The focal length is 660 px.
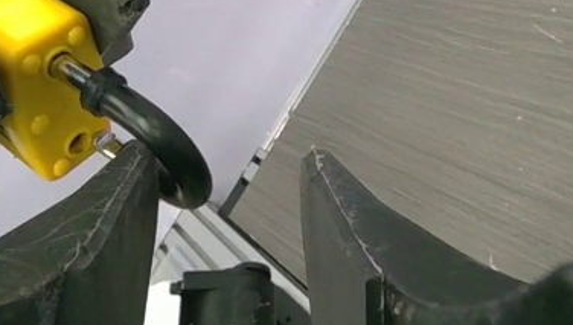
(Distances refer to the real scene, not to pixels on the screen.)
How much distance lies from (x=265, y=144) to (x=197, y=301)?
0.325 meters

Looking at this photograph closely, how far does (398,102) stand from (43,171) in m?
0.514

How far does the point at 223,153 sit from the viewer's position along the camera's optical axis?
81.5 cm

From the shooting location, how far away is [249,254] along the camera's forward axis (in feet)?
2.278

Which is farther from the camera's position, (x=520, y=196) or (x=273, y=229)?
(x=273, y=229)

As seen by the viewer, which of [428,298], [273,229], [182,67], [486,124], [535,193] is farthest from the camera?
[182,67]

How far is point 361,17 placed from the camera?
74.0 cm

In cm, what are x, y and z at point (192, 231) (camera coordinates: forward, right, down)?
(77.6, -11.1, 7.9)

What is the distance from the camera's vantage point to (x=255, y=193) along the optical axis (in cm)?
73.9

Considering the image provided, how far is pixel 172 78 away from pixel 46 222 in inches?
26.11

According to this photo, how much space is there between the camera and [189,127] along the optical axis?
0.778m

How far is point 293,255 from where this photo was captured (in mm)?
653

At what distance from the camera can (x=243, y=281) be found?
0.489m

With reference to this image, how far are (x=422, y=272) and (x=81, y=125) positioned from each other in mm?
99

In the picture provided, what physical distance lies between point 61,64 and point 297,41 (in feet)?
2.280

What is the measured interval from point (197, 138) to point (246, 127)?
6.5 centimetres

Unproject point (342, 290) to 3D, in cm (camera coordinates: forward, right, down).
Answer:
(9.3, 0.7, 1.7)

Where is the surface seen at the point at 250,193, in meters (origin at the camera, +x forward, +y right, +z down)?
(0.743, -0.041, 0.033)

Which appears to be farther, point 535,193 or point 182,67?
point 182,67

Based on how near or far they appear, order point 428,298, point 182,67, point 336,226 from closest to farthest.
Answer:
point 428,298 → point 336,226 → point 182,67

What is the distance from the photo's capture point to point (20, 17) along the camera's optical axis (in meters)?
0.139

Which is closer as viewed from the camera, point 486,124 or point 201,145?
point 486,124

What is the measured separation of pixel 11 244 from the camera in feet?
0.297
